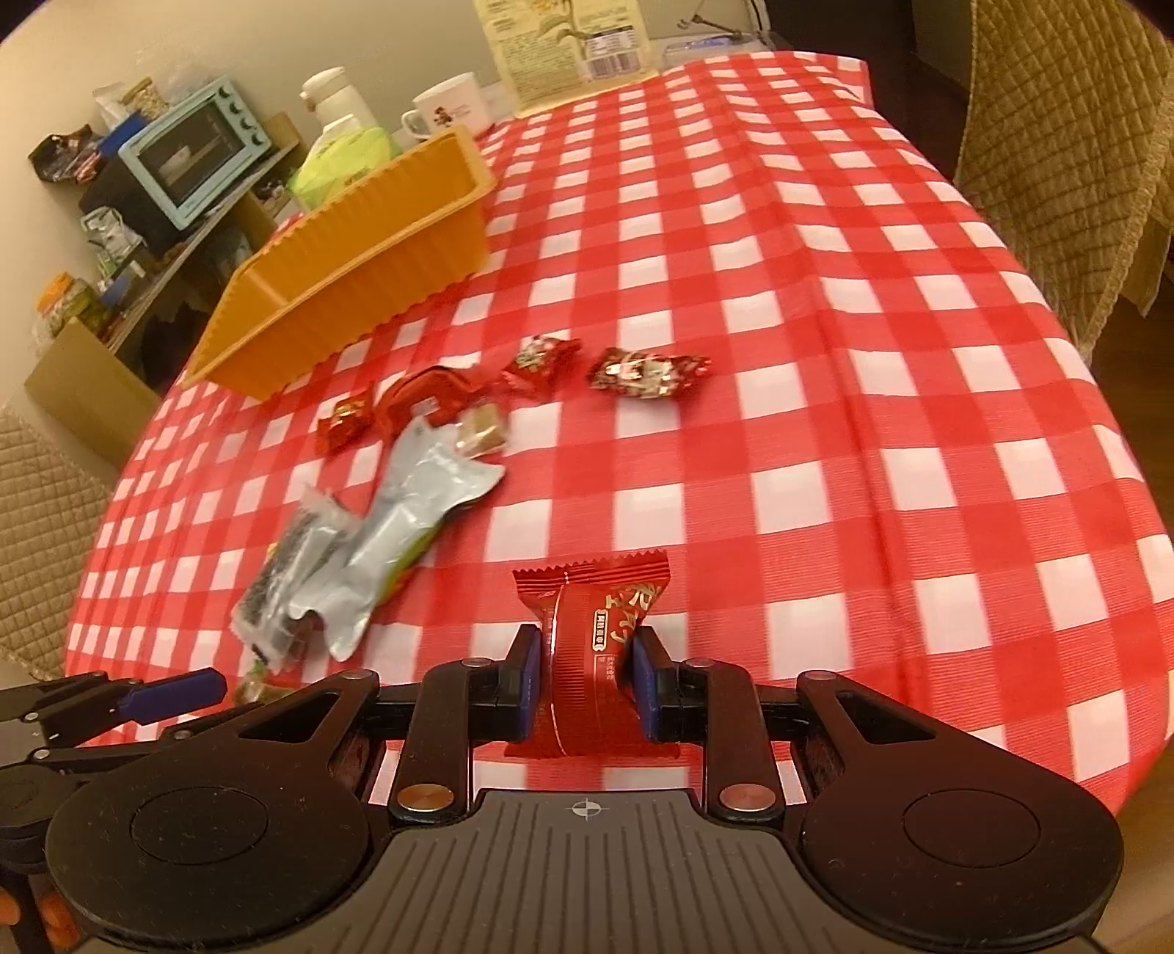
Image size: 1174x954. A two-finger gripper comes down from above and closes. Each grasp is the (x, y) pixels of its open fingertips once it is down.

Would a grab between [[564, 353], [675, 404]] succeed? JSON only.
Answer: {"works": false, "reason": "blocked"}

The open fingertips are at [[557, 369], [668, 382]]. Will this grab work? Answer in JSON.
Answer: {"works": false, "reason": "finger_hits_object"}

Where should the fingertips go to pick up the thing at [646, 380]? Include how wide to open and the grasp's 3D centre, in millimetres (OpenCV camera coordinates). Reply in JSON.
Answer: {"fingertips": [[607, 346], [692, 404]], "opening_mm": 63, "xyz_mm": [29, -63, 252]}

